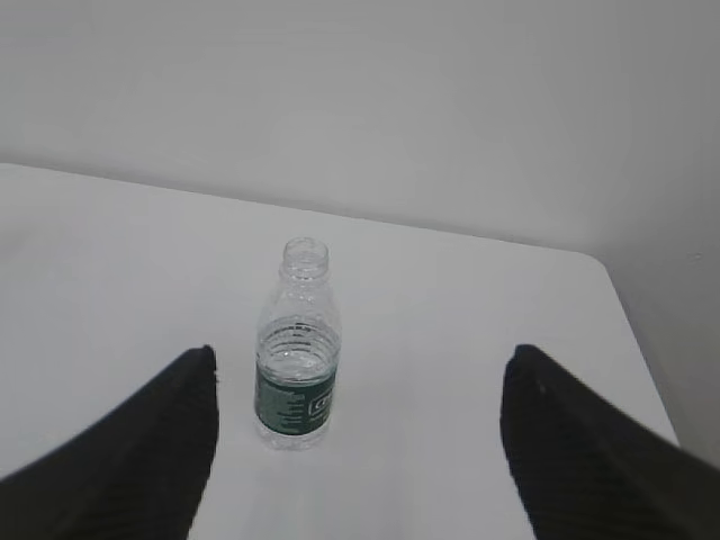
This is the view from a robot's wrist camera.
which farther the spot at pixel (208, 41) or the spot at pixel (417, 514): spot at pixel (208, 41)
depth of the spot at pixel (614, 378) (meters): 0.529
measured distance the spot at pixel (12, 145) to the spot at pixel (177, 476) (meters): 0.735
